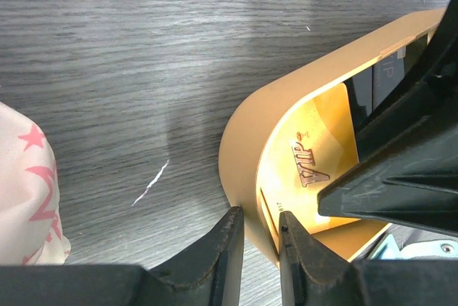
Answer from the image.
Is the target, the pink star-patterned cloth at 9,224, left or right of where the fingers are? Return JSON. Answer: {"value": "left"}
